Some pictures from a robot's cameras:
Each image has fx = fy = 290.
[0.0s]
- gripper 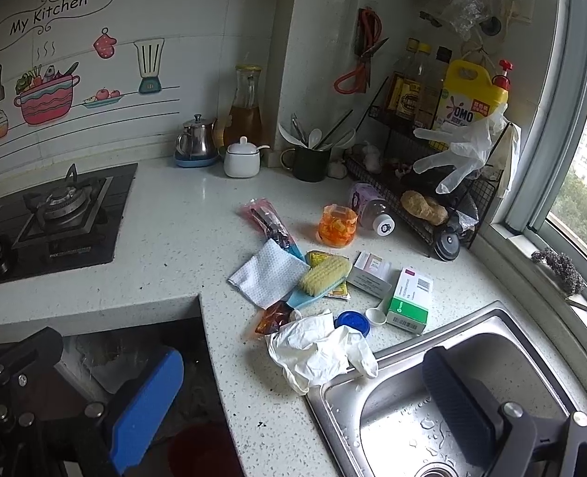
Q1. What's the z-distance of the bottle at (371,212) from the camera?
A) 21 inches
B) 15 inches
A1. A

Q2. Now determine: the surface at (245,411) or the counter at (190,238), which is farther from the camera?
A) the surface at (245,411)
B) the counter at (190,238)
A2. B

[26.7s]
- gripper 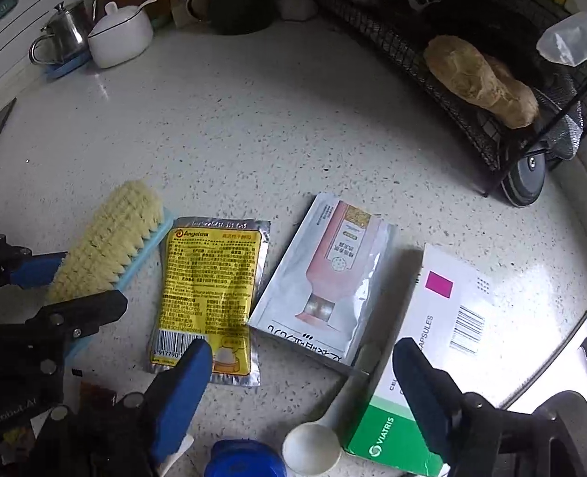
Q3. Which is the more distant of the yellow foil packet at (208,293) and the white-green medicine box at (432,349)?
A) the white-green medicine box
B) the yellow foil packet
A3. B

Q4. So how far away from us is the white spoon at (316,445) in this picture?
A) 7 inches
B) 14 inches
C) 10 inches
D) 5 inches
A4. D

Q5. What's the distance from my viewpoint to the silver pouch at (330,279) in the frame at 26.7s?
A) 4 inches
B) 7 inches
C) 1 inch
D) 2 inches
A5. B

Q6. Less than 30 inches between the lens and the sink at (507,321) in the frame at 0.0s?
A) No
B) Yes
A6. B

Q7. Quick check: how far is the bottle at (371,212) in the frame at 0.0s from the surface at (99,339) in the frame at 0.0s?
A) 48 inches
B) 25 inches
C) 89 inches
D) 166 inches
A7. B

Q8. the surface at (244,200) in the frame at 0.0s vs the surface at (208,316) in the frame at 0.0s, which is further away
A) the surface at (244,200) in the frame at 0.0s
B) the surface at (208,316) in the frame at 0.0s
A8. A

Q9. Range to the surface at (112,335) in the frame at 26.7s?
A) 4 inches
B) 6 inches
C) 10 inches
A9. B

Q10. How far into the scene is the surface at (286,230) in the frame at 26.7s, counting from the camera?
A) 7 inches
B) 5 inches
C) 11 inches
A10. A

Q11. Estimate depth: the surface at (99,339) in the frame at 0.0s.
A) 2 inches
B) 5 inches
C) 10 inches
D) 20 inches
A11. D

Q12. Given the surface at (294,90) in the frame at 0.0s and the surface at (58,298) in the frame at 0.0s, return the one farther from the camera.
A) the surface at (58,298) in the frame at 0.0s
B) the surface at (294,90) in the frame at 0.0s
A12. B

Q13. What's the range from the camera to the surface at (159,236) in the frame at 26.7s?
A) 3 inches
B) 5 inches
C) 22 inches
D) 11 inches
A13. B

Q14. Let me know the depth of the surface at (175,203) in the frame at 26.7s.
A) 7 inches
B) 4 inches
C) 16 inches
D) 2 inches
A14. A

